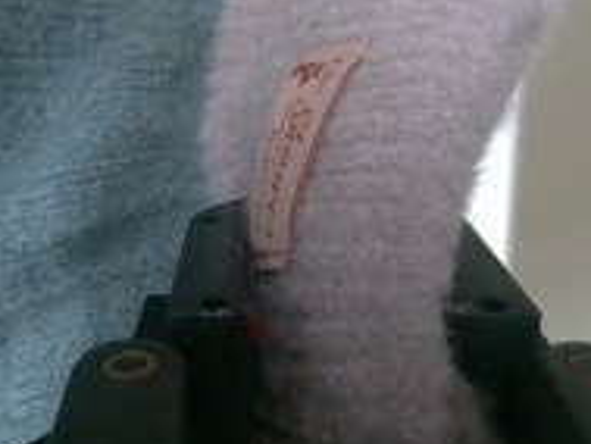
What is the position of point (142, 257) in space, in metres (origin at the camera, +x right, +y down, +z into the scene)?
(-0.029, 0.007, 0.128)

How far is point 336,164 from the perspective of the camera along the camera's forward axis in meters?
0.091

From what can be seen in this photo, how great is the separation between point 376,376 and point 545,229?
119 millimetres

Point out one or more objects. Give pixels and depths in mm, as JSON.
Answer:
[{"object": "woven label", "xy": [298, 157], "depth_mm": 93}, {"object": "pink cuff", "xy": [379, 251], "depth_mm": 86}, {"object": "glove", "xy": [67, 223], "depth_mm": 120}]

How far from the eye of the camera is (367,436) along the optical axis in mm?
82

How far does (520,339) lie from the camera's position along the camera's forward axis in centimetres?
7.8

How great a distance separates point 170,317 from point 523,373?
0.134 feet

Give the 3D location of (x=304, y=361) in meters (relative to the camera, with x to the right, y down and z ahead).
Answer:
(0.001, 0.018, 0.086)

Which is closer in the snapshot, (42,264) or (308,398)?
(308,398)

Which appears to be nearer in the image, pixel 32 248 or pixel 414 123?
pixel 414 123

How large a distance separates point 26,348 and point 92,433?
0.065 meters

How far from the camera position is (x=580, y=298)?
0.183 m

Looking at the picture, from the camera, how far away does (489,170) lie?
19.1cm

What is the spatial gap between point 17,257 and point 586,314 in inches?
5.60

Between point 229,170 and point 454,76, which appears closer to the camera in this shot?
point 454,76

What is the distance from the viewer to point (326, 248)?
0.290 feet

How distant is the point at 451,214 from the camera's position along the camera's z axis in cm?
8.7

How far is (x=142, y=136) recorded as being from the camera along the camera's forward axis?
0.404 feet
